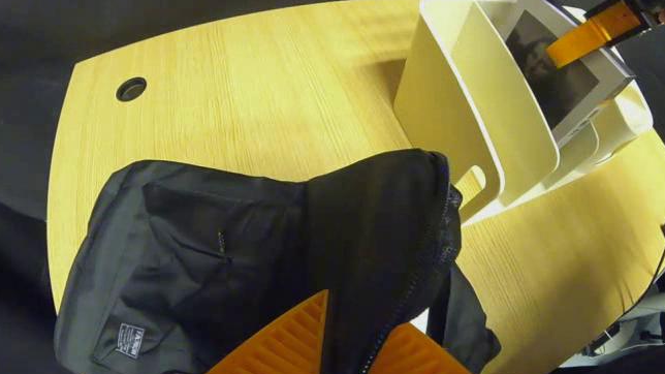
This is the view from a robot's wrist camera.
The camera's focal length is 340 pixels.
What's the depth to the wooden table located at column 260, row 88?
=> 18 inches, roughly.
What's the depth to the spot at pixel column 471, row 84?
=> 15 inches, roughly.
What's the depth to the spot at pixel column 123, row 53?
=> 20 inches, roughly.
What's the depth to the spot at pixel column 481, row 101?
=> 15 inches, roughly.
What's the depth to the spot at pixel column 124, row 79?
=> 19 inches, roughly.
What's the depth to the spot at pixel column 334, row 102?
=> 18 inches, roughly.
